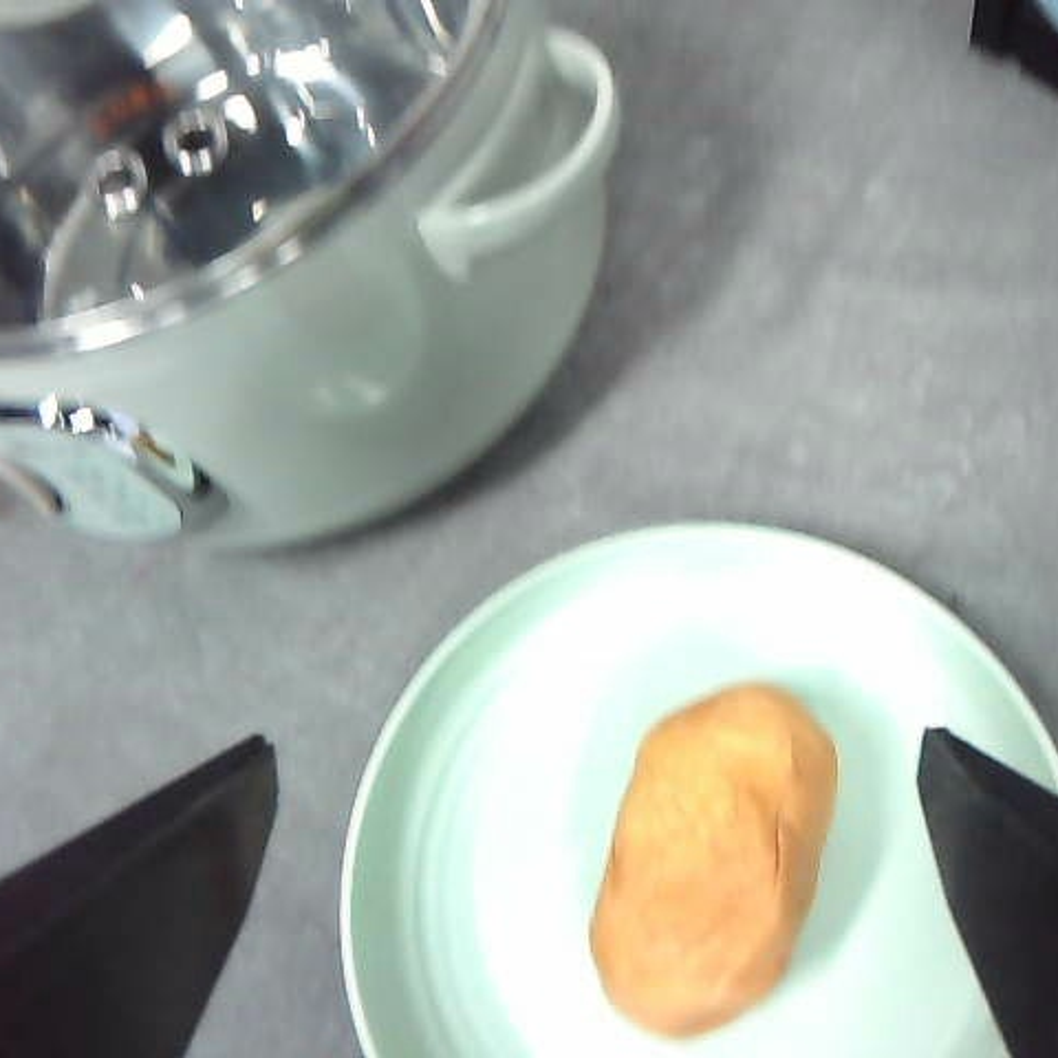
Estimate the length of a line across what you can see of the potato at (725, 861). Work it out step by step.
True size ≈ 5.1 cm
Edges: (615, 834), (817, 885)
Size in the image = √((817 − 615)² + (885 − 834)²) = 208 px
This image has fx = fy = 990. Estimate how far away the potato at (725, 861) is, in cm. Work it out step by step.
Depth = focal length × true size ÷ size in the image = 990 × 5.1 ÷ 208 = 24.3 cm
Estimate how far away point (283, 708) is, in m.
0.344
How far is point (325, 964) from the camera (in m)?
0.303
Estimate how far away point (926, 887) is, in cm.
27.4
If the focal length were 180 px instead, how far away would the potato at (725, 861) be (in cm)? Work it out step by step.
Depth = focal length × true size ÷ size in the image = 180 × 5.1 ÷ 208 = 4.4 cm
